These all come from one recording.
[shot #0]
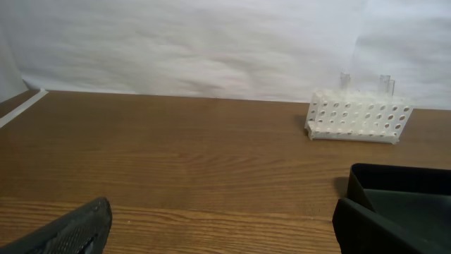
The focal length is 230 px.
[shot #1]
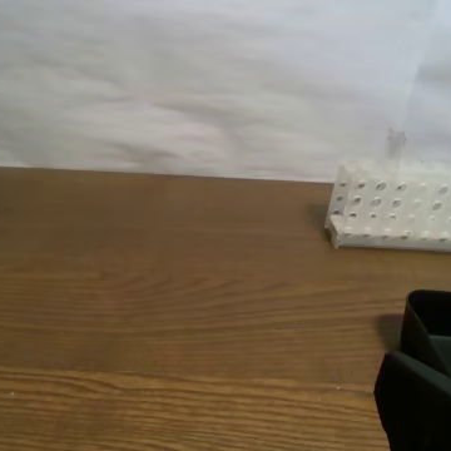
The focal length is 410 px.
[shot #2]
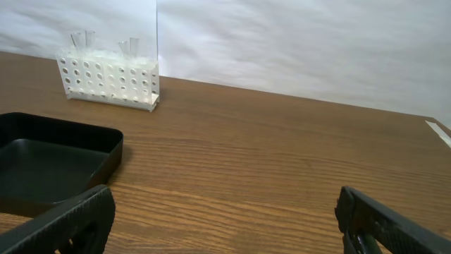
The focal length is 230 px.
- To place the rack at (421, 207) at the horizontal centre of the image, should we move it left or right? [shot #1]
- left
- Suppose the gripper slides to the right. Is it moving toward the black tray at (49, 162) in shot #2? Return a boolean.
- false
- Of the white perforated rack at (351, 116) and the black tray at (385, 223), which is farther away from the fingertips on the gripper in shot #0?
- the white perforated rack
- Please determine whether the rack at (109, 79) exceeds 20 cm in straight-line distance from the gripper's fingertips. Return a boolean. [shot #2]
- true
